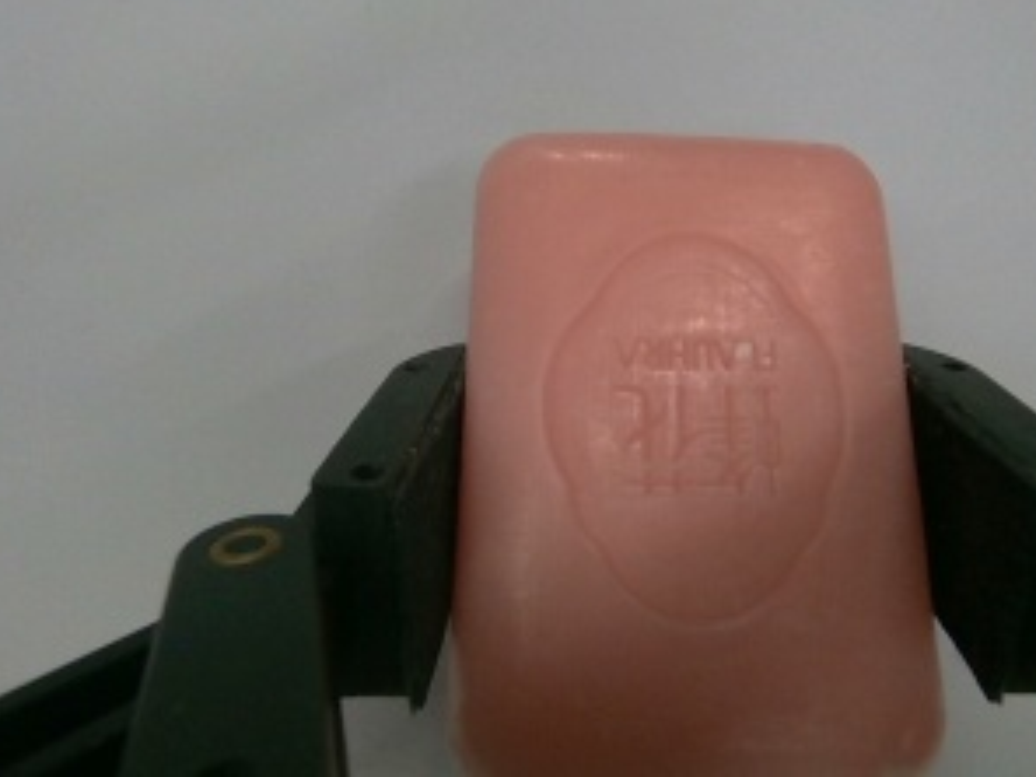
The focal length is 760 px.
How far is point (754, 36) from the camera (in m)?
0.138
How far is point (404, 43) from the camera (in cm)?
13.3
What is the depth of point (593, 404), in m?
0.079
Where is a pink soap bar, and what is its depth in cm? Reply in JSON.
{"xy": [694, 463], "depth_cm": 7.8}
